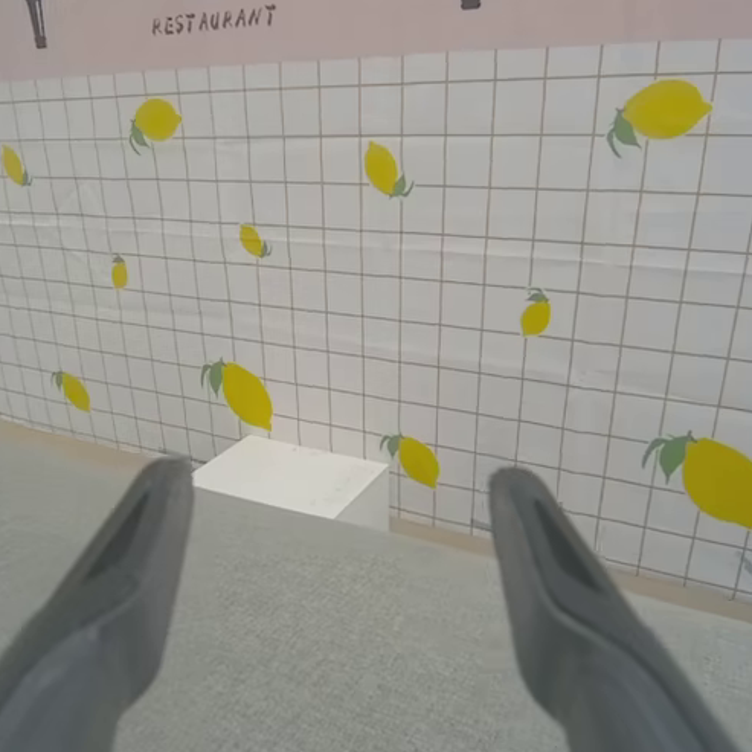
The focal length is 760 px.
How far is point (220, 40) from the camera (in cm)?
87.3
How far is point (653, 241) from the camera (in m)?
0.721
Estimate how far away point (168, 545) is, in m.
0.096
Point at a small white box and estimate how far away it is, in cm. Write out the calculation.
Location: (290, 479)
Opposite edges: (214, 458), (388, 497)
Size in pixels = √((388 − 214)² + (497 − 458)²) = 178 px
Physical size ≈ 23.6 cm
Distance = focal length × physical size ÷ size in pixels = 760 × 23.6 ÷ 178 = 100.8 cm
